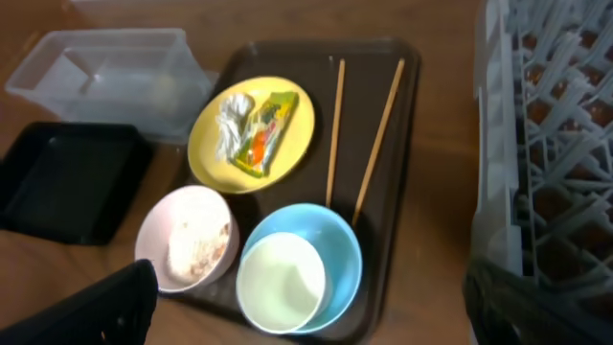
Measured from the camera, the small white cup at column 282, row 271 is 27.4 centimeters away.
For the fingers to line up with the small white cup at column 282, row 271, the hand should shift 2.0 centimeters to the left.
